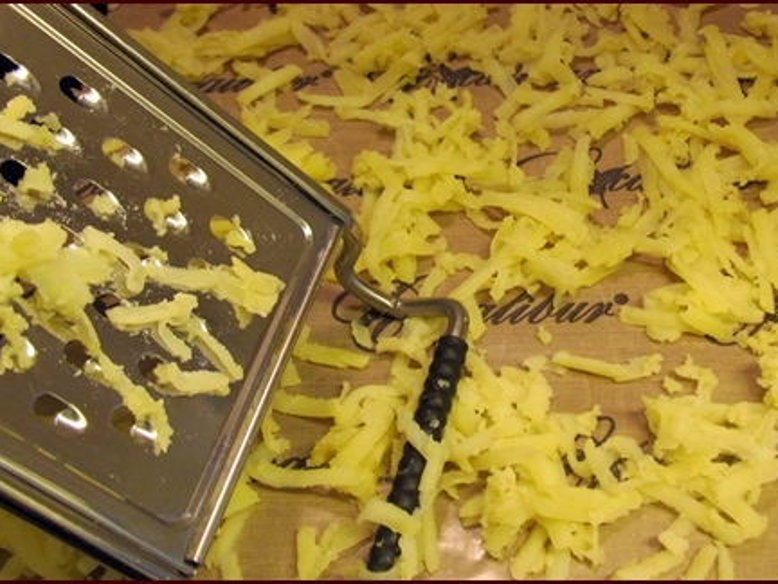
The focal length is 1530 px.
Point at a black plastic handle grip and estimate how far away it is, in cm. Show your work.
Location: (411, 455)
Endpoints: (377, 570), (456, 337)
Size in pixels = √((456 − 377)² + (570 − 337)²) = 246 px
True size ≈ 8.0 cm
Distance = focal length × true size / size in pixels = 1530 × 8.0 / 246 = 49.8 cm
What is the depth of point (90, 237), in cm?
45.6
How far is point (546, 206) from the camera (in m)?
0.558
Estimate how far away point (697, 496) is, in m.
0.496
